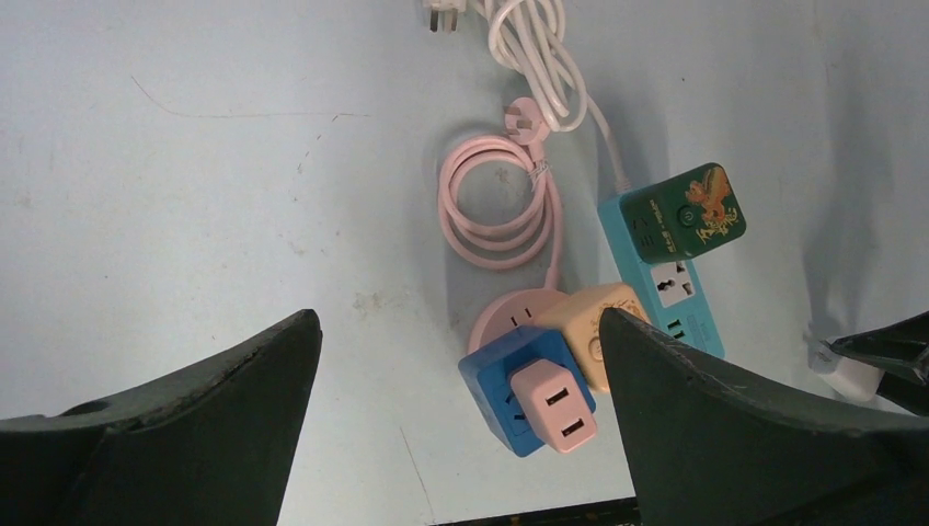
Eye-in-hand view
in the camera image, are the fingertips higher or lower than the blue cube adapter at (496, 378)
Higher.
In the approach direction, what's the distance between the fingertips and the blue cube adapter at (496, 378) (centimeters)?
~4.3 centimeters.
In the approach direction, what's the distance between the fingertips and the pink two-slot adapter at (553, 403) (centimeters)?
~1.5 centimeters.
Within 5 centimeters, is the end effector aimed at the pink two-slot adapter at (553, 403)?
No.
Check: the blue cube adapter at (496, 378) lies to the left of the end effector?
No.
